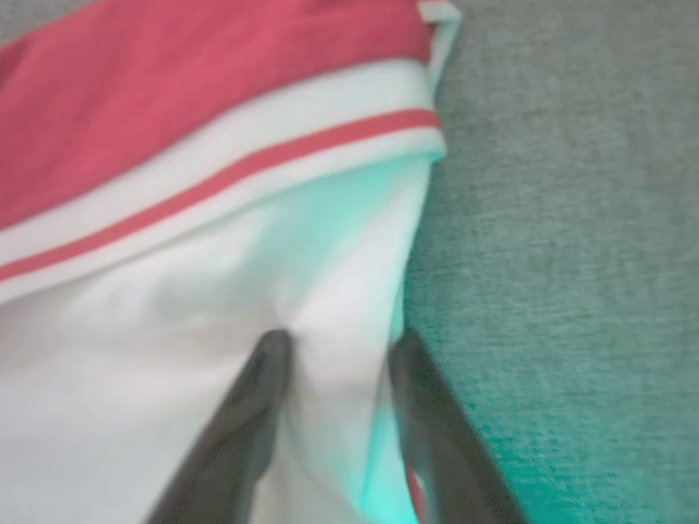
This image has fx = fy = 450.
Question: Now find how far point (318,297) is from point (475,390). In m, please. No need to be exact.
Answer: 0.04

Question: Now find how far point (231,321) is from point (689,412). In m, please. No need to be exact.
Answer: 0.10

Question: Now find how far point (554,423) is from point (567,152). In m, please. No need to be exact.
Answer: 0.06

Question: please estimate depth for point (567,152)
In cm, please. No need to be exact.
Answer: 10

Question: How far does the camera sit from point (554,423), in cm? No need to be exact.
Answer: 9

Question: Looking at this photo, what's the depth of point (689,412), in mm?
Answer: 89

